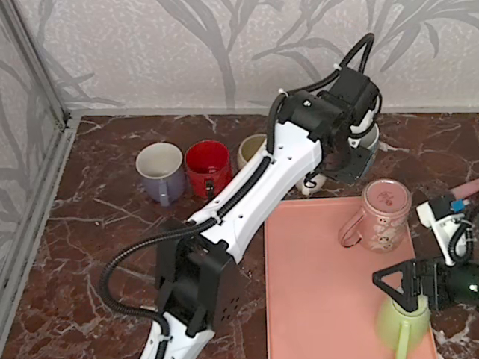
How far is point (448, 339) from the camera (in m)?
0.91
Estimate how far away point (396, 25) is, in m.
1.12
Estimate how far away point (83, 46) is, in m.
1.14
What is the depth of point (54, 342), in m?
0.90
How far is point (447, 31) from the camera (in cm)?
112.8
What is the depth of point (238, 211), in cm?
61.2
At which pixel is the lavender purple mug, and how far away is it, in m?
(160, 164), 1.061 m
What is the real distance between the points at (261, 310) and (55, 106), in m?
0.69
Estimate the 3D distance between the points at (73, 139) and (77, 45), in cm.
20.6
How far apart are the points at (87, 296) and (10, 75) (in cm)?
47.4
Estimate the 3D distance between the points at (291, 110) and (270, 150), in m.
0.07
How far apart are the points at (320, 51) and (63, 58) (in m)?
0.54
